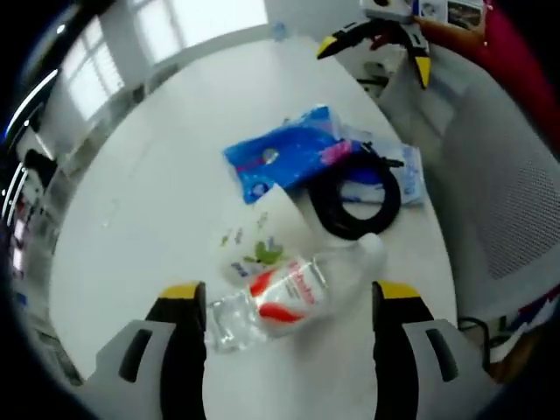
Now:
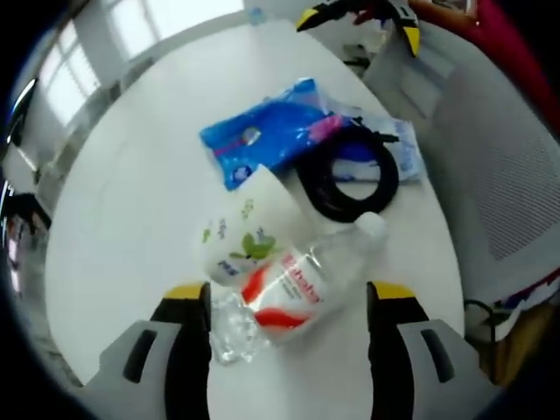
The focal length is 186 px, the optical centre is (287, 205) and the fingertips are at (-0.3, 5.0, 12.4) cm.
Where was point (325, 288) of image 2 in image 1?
[321, 292]
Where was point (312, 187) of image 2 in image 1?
[321, 206]
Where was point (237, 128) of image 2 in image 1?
[258, 148]
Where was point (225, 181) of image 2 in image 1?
[244, 195]
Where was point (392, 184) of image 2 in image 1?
[394, 206]
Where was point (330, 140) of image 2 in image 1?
[339, 164]
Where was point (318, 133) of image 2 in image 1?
[328, 157]
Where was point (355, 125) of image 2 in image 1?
[365, 150]
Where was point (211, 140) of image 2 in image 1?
[233, 158]
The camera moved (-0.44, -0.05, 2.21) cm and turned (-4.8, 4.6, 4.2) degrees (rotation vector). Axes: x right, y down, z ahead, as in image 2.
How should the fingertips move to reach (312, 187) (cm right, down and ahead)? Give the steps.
Same point in image 1: (321, 206)
Lens distortion: small
Corrected for the turn = (321, 206) rotated by (4.8, -4.6, -4.2) degrees = (305, 189)
Disparity in x = 305 - 312 = -7 px, too small to triangulate
Depth by eye ~ 17.7 cm
Right of the camera = (x - centre x) * depth / focal length = (312 - 287) * 17.7 / 186 = 2.4 cm
Down from the camera = (y - centre y) * depth / focal length = (187 - 205) * 17.7 / 186 = -1.7 cm
Offset = (right, down, depth) - fingertips = (2.4, -1.7, 17.7) - (-0.3, 5.0, 12.4) = (2.7, -6.7, 5.3) cm
Between the fingers? no
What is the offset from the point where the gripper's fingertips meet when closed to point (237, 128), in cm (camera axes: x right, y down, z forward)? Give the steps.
Same point in image 1: (258, 148)
Lens distortion: small
Corrected for the turn = (258, 148) rotated by (4.8, -4.6, -4.2) degrees = (236, 132)
Disparity in y = 132 - 128 = 4 px, too small to triangulate
Depth by eye ~ 17.0 cm
Right of the camera ~ -5.0 cm
Down from the camera ~ -7.8 cm
Offset = (right, down, depth) - fingertips = (-5.0, -7.8, 17.0) - (-0.3, 5.0, 12.4) = (-4.7, -12.8, 4.6) cm
Between the fingers? no
